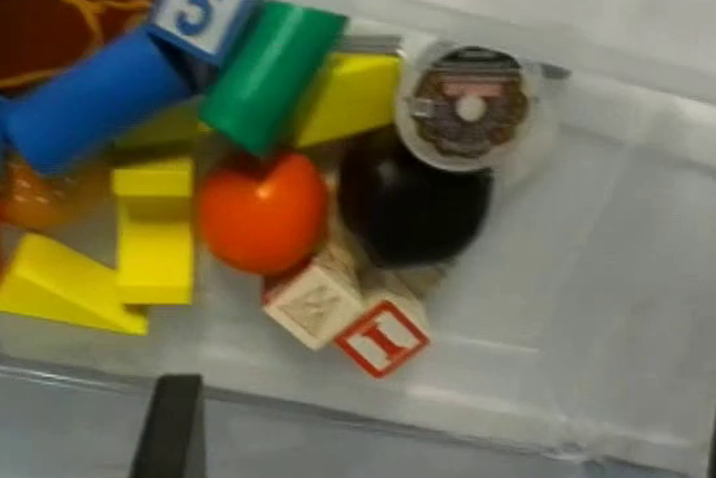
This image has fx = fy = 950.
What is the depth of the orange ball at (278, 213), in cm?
36.1
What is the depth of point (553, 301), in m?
0.45
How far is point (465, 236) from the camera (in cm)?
36.0
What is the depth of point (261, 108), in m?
0.32
